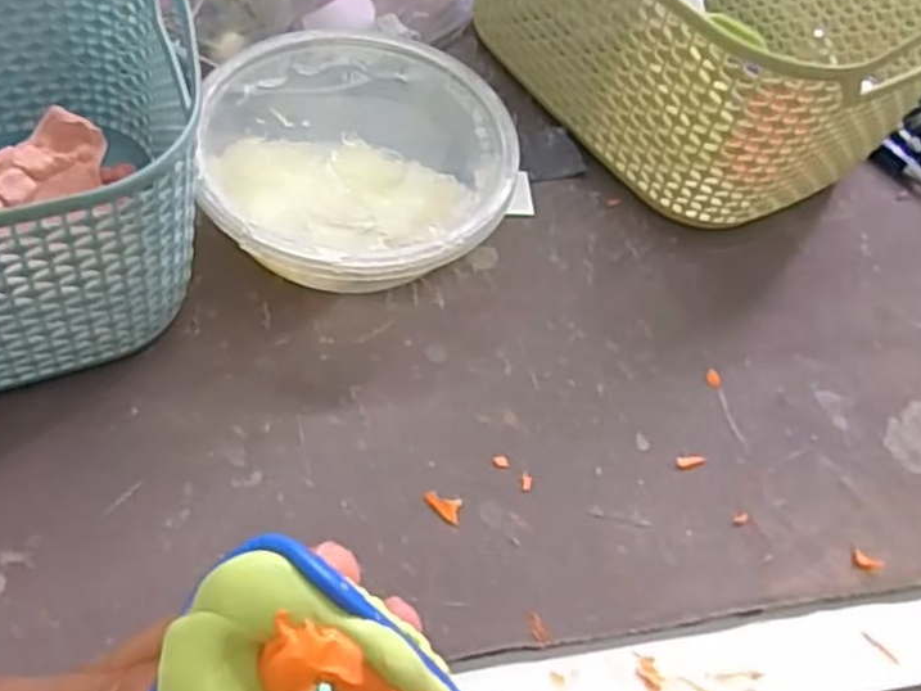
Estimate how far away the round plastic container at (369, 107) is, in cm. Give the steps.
Edges: (194, 161), (520, 161)
Physical size: about 10.7 cm
Size in the image = 520 - 194 = 326 px
Focal length: about 900 px
Depth = focal length * physical size / size in the image = 900 * 10.7 / 326 = 29.5 cm
